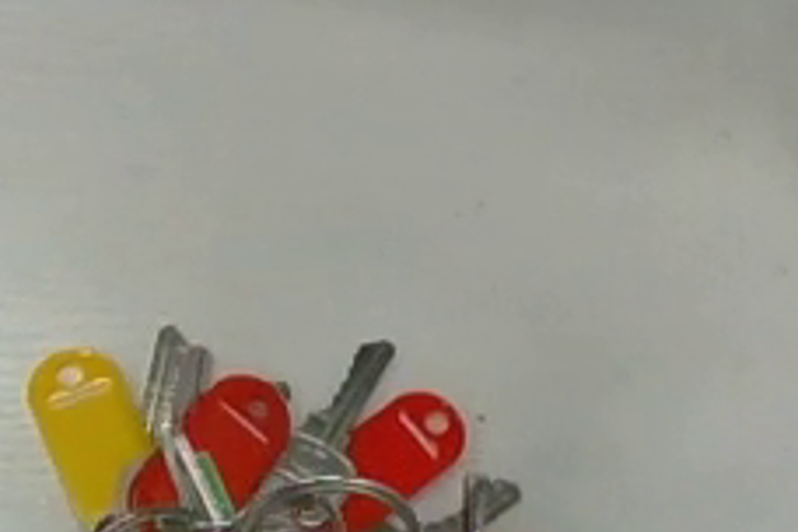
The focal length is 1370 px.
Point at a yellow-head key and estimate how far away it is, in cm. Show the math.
Location: (96, 439)
Edge pixels: (46, 450), (136, 410)
Size in pixels = √((136 - 46)² + (450 - 410)²) = 98 px
True size ≈ 2.2 cm
Distance from the camera = focal length × true size / size in pixels = 1370 × 2.2 / 98 = 30.8 cm
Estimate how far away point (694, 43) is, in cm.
39.3
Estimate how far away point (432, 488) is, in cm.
33.6
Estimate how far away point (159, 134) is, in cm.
33.6
